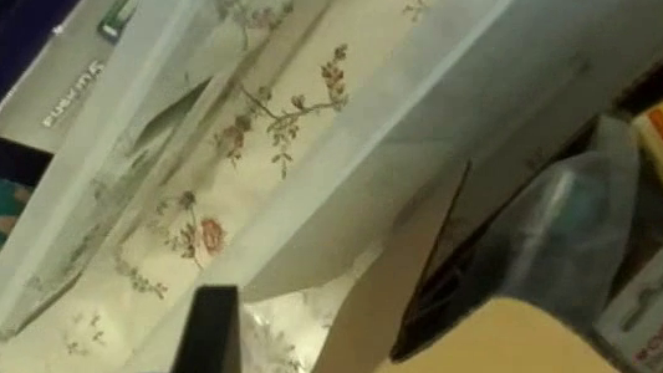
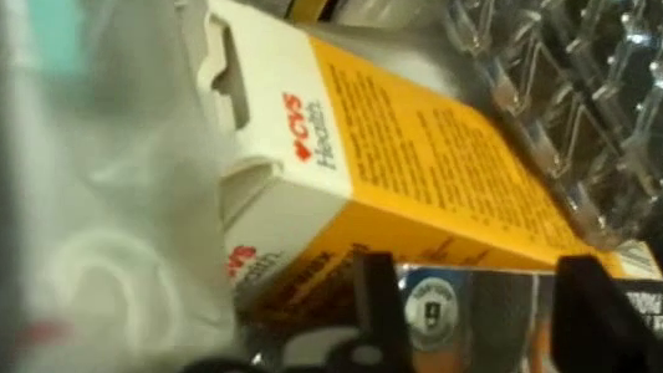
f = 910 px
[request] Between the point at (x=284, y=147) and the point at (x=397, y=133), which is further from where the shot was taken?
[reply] The point at (x=397, y=133).
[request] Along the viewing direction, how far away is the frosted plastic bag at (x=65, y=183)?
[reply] 11.8 centimeters.
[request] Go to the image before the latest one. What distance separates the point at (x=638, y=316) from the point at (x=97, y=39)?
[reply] 22.7 centimeters.
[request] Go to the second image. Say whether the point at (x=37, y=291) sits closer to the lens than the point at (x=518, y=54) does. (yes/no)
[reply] Yes.
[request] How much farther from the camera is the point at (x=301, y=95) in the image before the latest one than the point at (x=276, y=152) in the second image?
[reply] 33.2 centimeters.
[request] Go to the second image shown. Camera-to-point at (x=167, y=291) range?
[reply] 12.2 centimeters.
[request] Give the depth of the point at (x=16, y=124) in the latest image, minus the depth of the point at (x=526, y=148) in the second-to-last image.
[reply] -27.7 centimeters.
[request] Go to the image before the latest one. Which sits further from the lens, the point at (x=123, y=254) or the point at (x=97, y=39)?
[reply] The point at (x=123, y=254).
